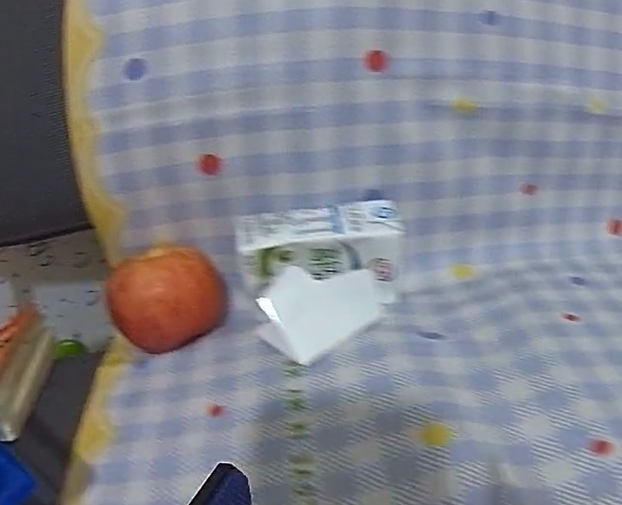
> From the camera, how far is pixel (310,332)?
a. 32.1 centimetres
b. 9.5 centimetres
c. 17.5 centimetres
a. 32.1 centimetres
> Distance from camera: which is greater, pixel (193,229) or pixel (163,47)?
a. pixel (163,47)
b. pixel (193,229)
b. pixel (193,229)
> How far off is pixel (90,115) from pixel (554,125)?
a. 10.1 centimetres
b. 5.5 centimetres
c. 33.2 centimetres
d. 18.3 centimetres
c. 33.2 centimetres
> Find the depth of pixel (90,115).
a. 19.4 centimetres
b. 33.4 centimetres
b. 33.4 centimetres
> I'd like the distance from the camera to pixel (13,161).
a. 33.6 centimetres
b. 71.8 centimetres
a. 33.6 centimetres
> What's the z-distance of pixel (554,125) from the camera?
a. 107.1 centimetres
b. 62.8 centimetres
c. 36.9 centimetres
d. 21.7 centimetres
c. 36.9 centimetres
